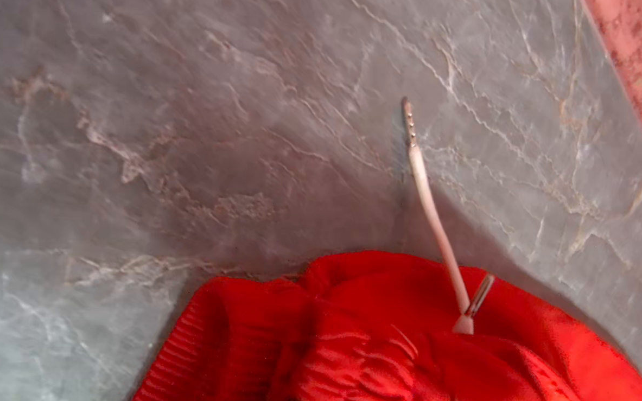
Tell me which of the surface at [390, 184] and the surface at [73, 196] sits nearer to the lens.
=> The surface at [73, 196].
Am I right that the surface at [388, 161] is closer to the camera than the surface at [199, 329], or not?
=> No
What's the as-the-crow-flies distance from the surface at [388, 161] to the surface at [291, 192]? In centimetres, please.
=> It comes to 4.7 centimeters.
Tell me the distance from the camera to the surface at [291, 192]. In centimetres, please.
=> Roughly 13.8 centimeters from the viewpoint.
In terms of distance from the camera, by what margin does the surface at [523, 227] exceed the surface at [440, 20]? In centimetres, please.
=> 4.2 centimeters more distance.
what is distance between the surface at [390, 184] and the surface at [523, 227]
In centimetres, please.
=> I'd say 9.5 centimeters.
